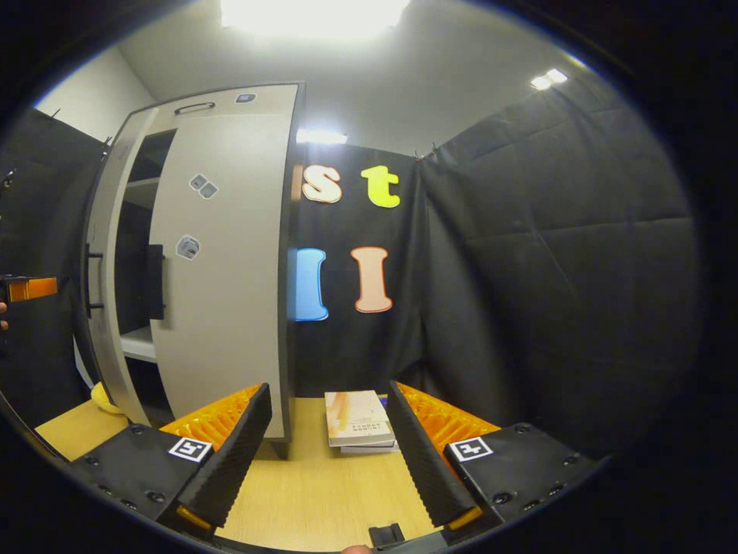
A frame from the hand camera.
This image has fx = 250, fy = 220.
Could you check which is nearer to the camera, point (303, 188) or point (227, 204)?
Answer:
point (227, 204)
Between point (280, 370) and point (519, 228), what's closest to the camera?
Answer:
point (280, 370)
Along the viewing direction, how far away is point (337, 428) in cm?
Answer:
52.7cm
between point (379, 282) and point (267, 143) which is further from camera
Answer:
point (379, 282)
